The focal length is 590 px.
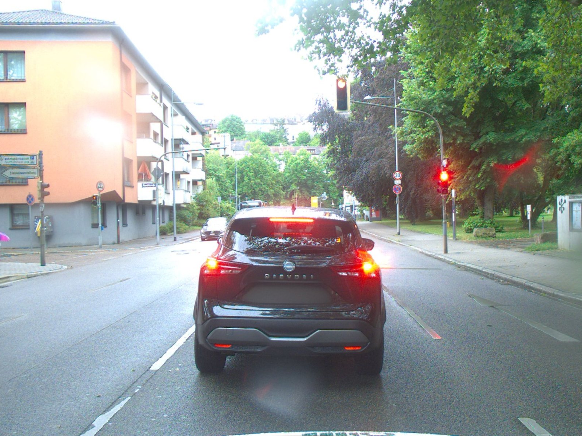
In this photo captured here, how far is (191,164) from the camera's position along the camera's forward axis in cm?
6511

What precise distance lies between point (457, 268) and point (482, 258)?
2823mm

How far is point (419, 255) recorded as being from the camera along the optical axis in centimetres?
2265

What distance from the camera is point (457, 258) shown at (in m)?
20.1

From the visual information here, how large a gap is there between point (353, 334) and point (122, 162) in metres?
32.4

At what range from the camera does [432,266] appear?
18150 mm

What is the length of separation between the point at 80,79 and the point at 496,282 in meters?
27.5

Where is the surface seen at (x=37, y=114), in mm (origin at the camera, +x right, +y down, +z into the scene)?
(-14246, -5546, 33715)

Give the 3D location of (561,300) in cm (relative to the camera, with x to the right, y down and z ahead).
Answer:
(512, 150, 1091)

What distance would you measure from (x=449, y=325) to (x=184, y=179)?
1912 inches

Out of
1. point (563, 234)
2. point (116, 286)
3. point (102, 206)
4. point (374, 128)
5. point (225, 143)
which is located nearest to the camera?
point (116, 286)

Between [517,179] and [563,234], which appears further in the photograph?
[517,179]

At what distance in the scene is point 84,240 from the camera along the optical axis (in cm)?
3412

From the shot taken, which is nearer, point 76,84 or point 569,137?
point 569,137

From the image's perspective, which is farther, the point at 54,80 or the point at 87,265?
the point at 54,80

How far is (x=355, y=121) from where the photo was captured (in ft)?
210

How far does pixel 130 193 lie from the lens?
3726 centimetres

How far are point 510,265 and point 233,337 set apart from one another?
13365mm

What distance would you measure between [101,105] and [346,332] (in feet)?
104

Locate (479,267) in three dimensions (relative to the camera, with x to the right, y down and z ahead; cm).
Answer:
(552, 140, 1701)

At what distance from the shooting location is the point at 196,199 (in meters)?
64.7

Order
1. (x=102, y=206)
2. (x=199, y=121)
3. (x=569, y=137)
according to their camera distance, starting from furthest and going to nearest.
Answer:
(x=199, y=121) → (x=102, y=206) → (x=569, y=137)

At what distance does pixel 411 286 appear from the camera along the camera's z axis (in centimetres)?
1298
